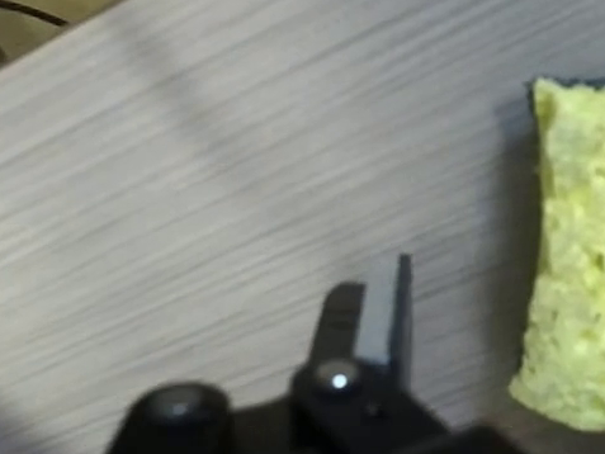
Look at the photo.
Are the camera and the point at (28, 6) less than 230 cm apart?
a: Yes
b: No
a
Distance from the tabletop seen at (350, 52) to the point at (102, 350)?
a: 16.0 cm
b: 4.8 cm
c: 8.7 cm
c
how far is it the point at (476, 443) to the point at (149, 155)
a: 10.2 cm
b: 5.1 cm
a
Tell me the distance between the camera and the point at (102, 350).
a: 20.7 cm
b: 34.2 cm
a
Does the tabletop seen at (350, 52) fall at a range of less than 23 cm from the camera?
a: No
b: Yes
b
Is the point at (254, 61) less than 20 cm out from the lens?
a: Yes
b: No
a
